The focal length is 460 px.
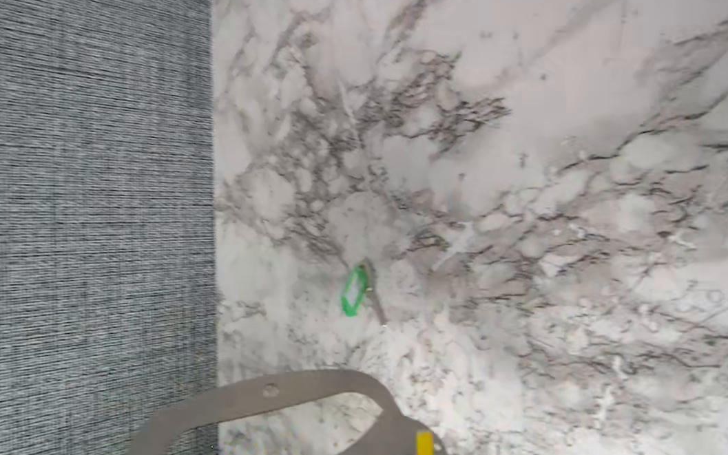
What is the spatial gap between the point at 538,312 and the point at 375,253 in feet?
0.51

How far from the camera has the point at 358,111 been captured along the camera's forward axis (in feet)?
1.27

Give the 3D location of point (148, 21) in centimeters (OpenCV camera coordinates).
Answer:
(-31.3, -29.0, 75.0)

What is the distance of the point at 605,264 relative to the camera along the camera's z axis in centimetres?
20.6

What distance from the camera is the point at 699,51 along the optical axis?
0.17 m

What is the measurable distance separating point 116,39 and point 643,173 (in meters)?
0.75

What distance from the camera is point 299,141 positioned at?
1.580 ft

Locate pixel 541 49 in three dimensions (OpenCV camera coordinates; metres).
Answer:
(0.096, -0.090, 0.235)

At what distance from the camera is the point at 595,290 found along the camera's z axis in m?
0.21

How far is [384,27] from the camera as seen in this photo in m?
0.35

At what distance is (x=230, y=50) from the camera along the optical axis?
64.8cm

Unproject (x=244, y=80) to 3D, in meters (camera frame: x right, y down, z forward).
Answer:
(-0.143, -0.173, 0.608)

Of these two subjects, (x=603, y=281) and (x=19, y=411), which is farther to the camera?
(x=19, y=411)

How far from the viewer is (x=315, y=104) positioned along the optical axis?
1.482 ft

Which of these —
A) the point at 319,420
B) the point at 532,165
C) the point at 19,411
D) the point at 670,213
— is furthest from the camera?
the point at 19,411

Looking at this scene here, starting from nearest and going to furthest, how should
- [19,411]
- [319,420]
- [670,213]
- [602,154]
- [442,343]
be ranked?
[670,213], [602,154], [442,343], [319,420], [19,411]

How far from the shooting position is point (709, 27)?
0.547ft

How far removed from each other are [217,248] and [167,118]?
211mm

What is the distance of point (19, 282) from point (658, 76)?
750 mm

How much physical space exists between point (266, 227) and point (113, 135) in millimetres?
320

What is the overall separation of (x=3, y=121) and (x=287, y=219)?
0.42 m

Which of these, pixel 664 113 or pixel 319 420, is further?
pixel 319 420

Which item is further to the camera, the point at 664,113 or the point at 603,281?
the point at 603,281
